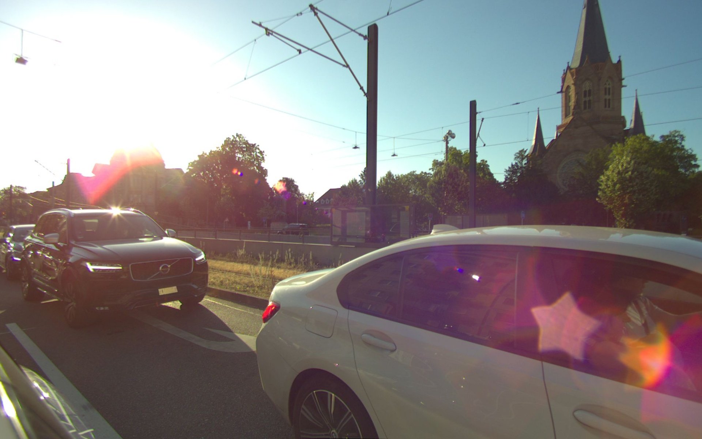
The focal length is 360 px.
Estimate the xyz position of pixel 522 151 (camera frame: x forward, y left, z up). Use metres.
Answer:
(67.06, -32.55, 11.93)

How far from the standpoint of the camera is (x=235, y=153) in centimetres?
7057

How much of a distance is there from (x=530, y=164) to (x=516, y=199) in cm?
911

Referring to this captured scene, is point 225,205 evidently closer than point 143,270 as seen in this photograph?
No

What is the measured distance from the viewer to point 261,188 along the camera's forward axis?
7251 centimetres

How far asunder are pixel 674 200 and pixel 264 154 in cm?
6920

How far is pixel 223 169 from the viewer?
245 feet

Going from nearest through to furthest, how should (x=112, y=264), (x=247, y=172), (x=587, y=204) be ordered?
(x=112, y=264), (x=587, y=204), (x=247, y=172)

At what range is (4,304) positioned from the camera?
6864mm

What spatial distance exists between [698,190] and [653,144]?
8.31m

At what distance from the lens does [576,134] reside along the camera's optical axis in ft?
255

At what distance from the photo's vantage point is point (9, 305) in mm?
6668

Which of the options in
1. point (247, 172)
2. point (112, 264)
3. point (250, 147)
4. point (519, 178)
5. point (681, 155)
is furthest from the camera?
point (250, 147)

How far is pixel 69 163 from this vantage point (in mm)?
34764

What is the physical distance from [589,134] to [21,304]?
91.6 meters

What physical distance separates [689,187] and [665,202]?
2837 millimetres

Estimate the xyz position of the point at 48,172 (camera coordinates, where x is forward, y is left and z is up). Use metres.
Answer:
(33.74, 27.45, 4.13)

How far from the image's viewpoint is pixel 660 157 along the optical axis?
48.2 metres

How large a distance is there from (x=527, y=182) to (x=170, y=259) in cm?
6700

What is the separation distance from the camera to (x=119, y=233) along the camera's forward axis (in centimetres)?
722

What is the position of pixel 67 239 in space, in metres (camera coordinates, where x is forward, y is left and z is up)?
(5.73, 4.36, -0.33)

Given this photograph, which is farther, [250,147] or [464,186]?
[250,147]

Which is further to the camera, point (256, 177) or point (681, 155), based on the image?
point (256, 177)
